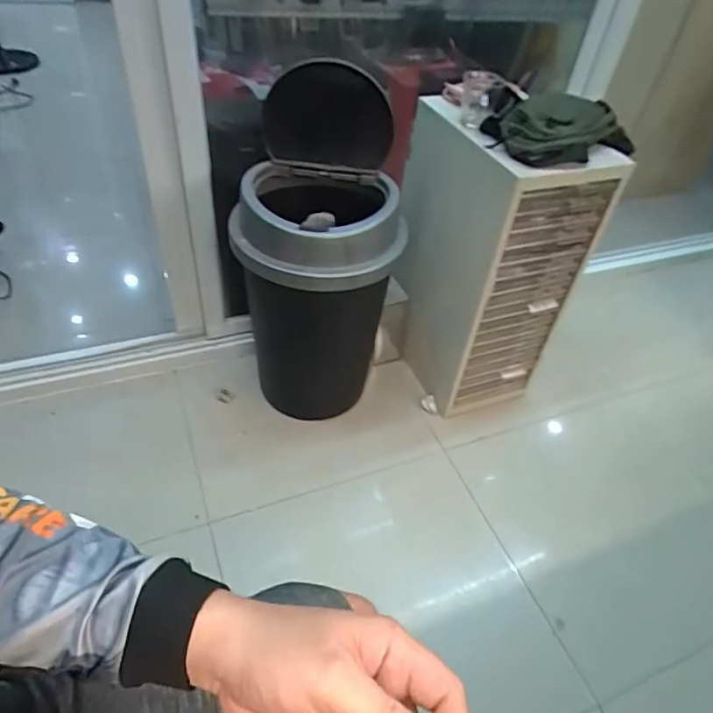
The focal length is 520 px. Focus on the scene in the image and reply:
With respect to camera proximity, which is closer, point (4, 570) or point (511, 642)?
point (4, 570)

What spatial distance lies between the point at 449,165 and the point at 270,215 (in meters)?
0.525

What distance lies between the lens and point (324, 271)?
3.307ft

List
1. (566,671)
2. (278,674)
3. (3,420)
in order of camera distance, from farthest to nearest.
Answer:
(3,420), (566,671), (278,674)

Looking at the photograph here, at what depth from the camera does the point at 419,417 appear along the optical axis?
1458mm

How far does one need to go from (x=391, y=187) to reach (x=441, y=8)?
3.379 feet

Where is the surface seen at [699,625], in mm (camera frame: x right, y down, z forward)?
(729, 573, 1113)

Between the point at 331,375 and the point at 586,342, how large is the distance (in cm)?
85.3

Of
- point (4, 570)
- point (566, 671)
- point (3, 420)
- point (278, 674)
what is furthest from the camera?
point (3, 420)

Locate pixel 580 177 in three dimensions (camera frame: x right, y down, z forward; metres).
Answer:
(0.445, -0.356, 1.042)

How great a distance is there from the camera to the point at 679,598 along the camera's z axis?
115.7 centimetres

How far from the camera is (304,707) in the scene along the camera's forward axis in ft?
0.902

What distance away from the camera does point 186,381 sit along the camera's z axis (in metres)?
1.436

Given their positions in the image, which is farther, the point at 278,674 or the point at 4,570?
the point at 4,570

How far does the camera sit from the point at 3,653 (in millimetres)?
324

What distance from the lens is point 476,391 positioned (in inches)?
57.52

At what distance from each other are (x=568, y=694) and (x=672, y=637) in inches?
11.62

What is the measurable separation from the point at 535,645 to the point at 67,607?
96.7 centimetres

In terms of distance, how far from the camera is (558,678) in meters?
0.987

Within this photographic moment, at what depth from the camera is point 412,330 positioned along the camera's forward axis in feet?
5.027

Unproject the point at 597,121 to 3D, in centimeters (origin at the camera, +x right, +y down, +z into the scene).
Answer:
(50.1, -48.8, 108.7)

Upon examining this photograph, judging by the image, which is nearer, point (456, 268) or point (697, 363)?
point (456, 268)

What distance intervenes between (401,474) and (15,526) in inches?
39.90
